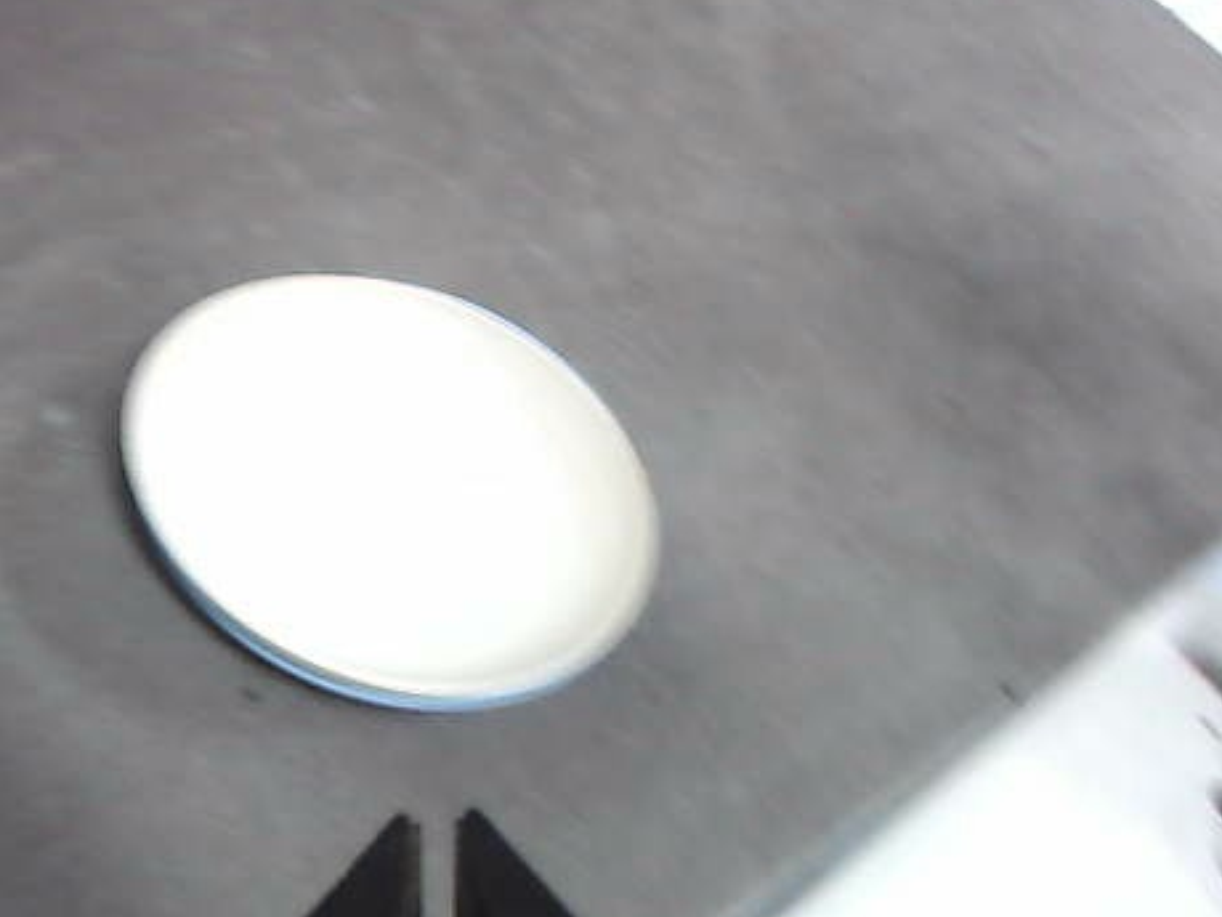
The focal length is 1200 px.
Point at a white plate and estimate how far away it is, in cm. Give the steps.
Pixel: (389, 485)
Opposite edges: (123, 404), (653, 581)
Span in pixels = sqrt((653 - 123)^2 + (581 - 404)^2) = 559 px
Physical span ≈ 21.6 cm
Distance = focal length * physical span / span in pixels = 1200 * 21.6 / 559 = 46.4 cm
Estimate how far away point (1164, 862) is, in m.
0.48
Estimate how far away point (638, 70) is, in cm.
69.4
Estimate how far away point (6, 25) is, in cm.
58.0
